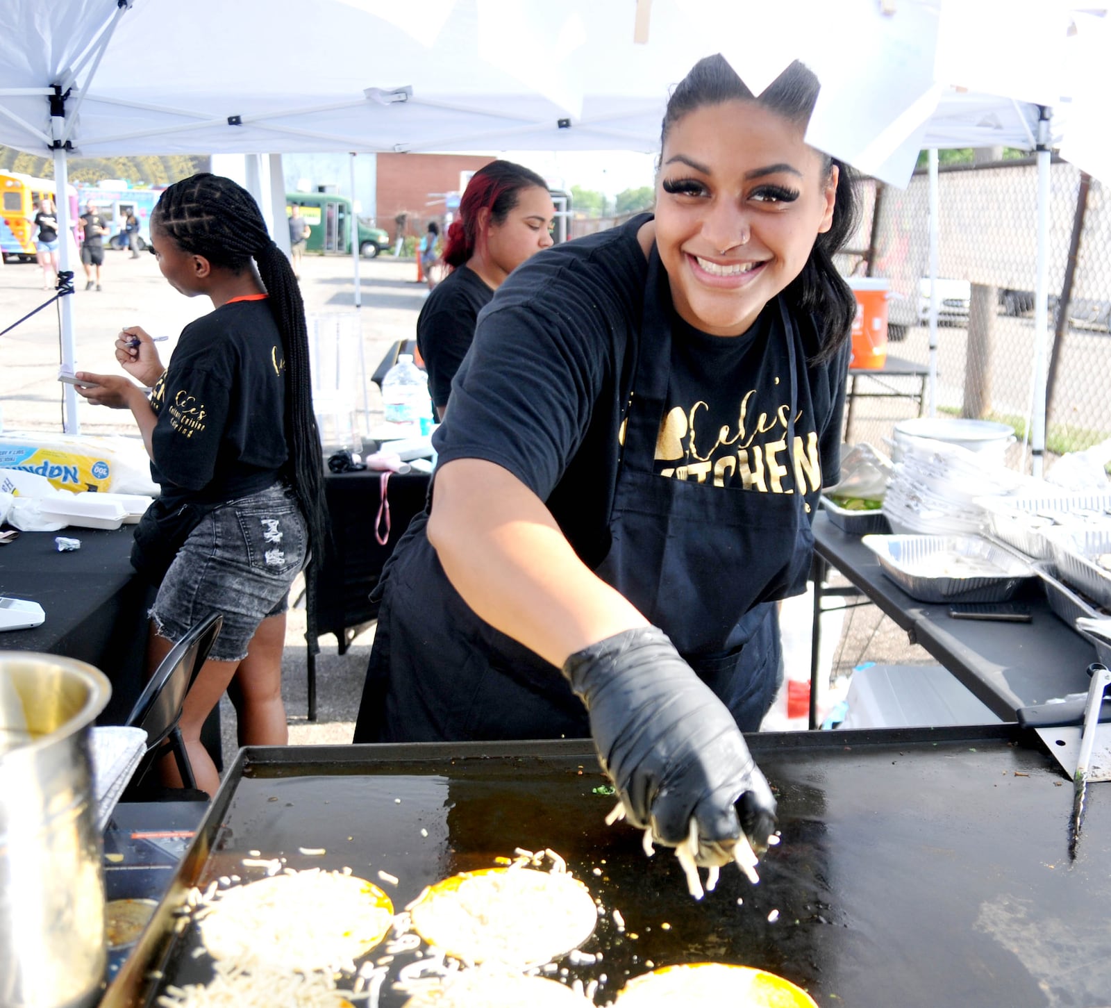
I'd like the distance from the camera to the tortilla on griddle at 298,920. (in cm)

Roughly 128.2 cm.

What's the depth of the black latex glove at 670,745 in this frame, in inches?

I'd say 46.0 in.

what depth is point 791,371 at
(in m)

Its depth is about 1.505 m.

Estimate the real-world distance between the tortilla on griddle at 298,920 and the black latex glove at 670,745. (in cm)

~36.4 cm

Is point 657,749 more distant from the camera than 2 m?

Nope.

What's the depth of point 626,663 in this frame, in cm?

119.5 cm, roughly.

